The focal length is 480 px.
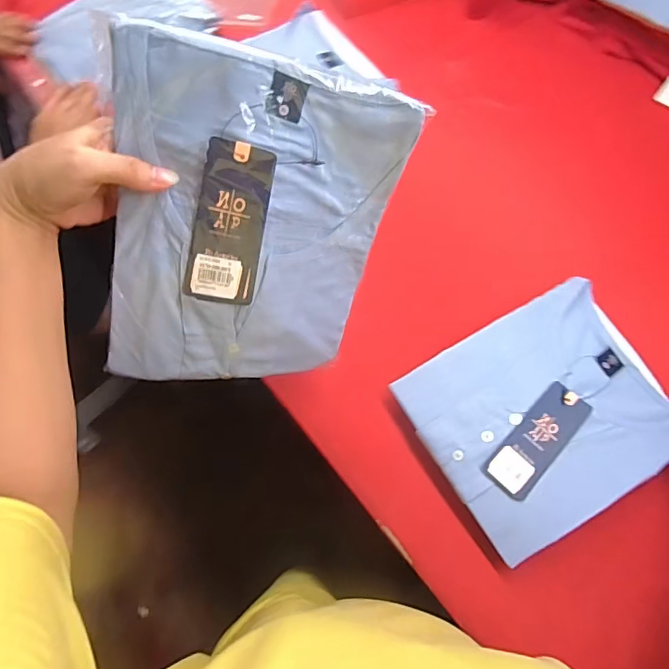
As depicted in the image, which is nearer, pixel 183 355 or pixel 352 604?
pixel 352 604

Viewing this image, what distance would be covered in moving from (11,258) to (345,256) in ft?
0.80

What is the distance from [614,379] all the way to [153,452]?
1077mm

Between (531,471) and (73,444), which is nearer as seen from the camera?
(73,444)

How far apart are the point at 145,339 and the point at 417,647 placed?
296mm

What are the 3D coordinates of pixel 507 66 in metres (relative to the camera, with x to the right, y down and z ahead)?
(0.282, -0.436, 0.784)

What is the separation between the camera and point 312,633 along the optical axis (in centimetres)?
28.4

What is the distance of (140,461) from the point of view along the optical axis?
122.1 cm

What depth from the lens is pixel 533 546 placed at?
0.44 m

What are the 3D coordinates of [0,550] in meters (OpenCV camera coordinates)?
(-0.174, 0.113, 0.251)

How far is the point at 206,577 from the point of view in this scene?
118.6cm

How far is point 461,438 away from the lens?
0.48m

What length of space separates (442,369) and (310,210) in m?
0.23

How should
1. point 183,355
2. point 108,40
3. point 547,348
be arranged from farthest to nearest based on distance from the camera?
point 547,348, point 183,355, point 108,40

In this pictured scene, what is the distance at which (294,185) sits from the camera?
0.35m

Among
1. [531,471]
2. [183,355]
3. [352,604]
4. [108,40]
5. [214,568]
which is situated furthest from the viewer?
[214,568]

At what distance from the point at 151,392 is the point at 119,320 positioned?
895 millimetres

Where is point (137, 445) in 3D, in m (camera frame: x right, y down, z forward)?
(-0.496, 0.280, 1.210)

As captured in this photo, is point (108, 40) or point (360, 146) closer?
point (108, 40)

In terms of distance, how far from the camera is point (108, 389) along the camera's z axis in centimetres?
124.6

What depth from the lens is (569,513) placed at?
0.45 m

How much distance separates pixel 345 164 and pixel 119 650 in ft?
4.19

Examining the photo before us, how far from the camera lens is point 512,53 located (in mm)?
774
